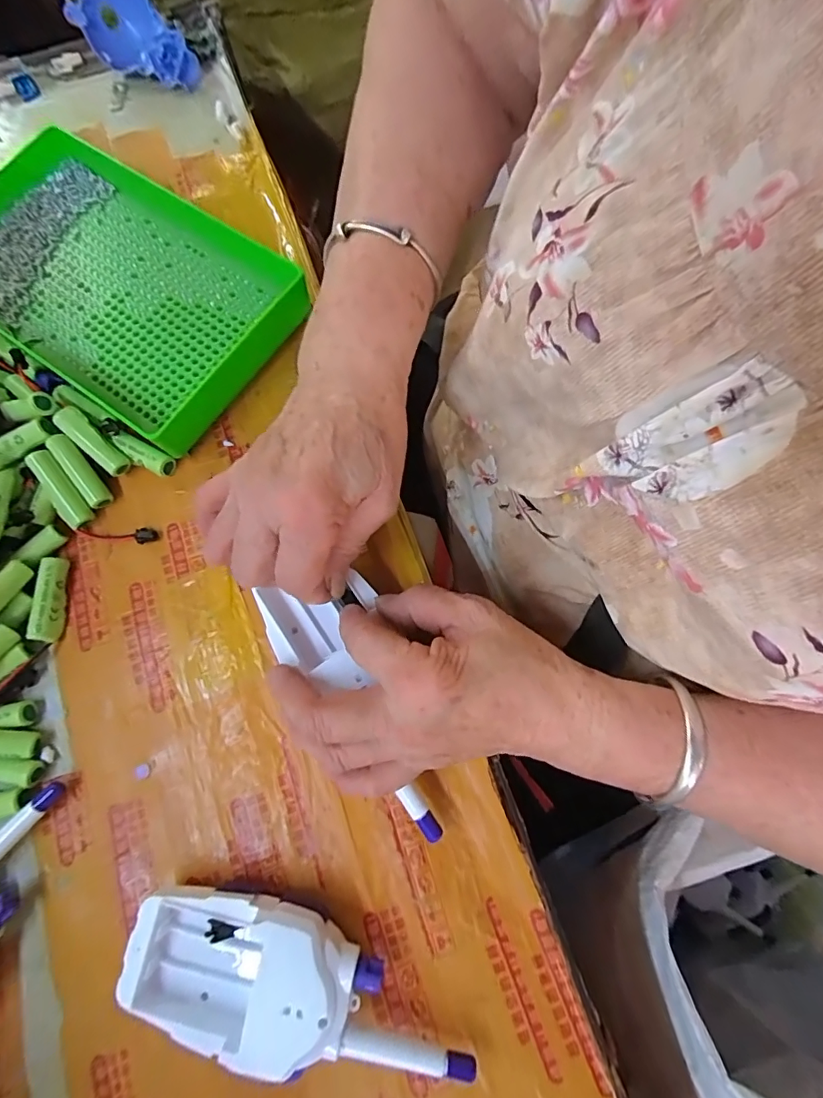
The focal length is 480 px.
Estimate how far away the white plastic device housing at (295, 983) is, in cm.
23.4
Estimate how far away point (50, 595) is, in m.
0.290
